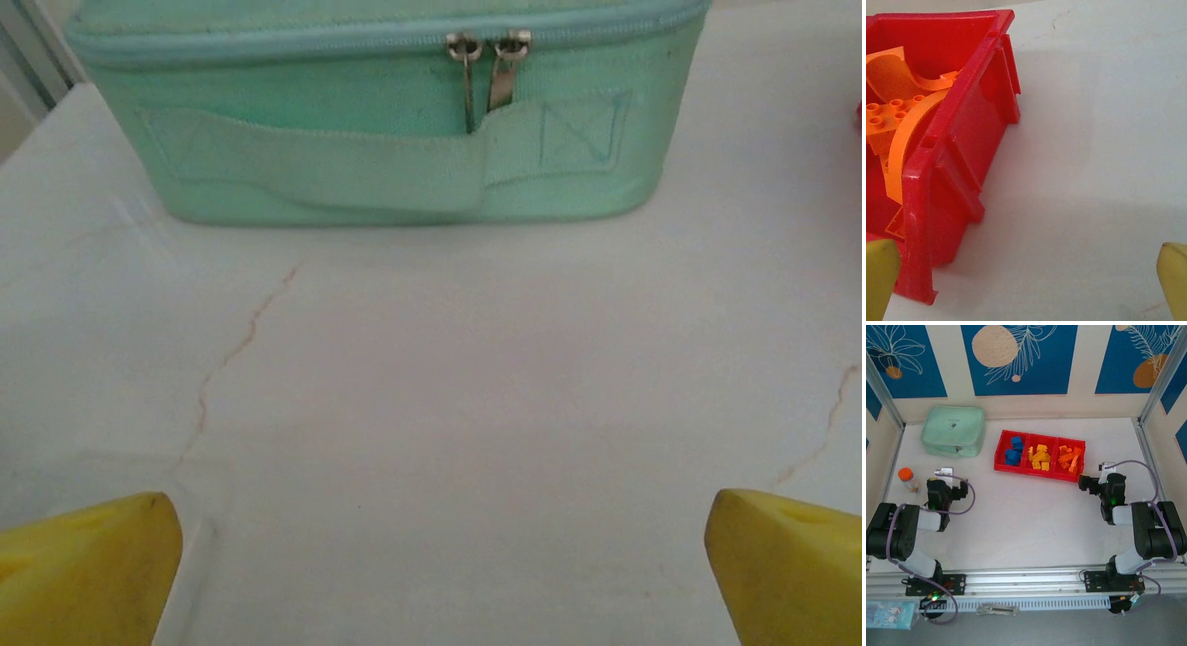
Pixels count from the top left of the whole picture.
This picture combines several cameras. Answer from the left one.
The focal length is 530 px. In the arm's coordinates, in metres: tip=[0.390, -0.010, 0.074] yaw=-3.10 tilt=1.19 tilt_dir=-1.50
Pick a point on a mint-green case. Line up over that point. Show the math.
Mint-green case: at (391, 121)
Where the gripper would land: (459, 609)
Gap right in the image ≈ -0.016 m
Gap up in the image ≈ 0.151 m
Image right, in the arm's axes = (cos(yaw), sin(yaw)) = (cos(-3.10), sin(-3.10)) = (-0.999, -0.042)
Image up, in the arm's axes = (-sin(yaw), cos(yaw)) = (0.042, -0.999)
Move = gap right × image right + gap up × image up = -0.016 × (-0.999, -0.042) + 0.151 × (0.042, -0.999) = (0.022, -0.150) m
Target = tip + move = (0.390, -0.010) + (0.022, -0.150) = (0.412, -0.160) m
Length of the move = √(0.022² + (-0.150)²) = 0.152 m
Lined up already (within 0.02 m)? 0.152 ≥ 0.02, so no
